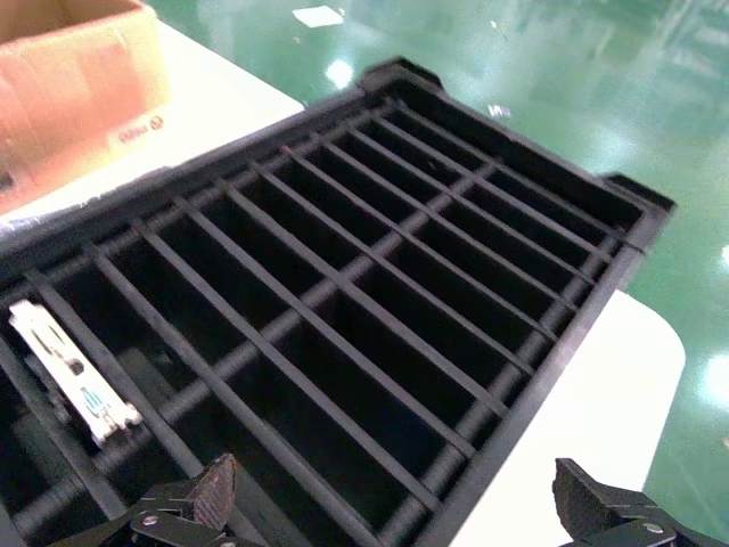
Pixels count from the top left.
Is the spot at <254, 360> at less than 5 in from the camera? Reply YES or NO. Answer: NO.
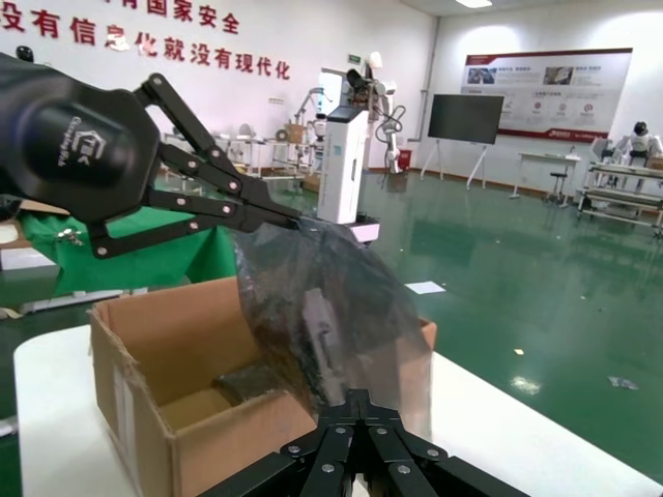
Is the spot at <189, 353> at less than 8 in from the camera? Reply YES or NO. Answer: NO.
